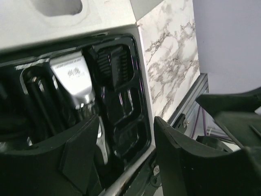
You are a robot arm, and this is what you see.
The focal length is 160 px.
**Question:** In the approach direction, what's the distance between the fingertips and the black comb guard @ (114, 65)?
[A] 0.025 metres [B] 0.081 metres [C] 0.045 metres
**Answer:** [B]

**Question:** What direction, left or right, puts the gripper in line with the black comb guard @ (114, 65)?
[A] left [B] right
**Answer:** [A]

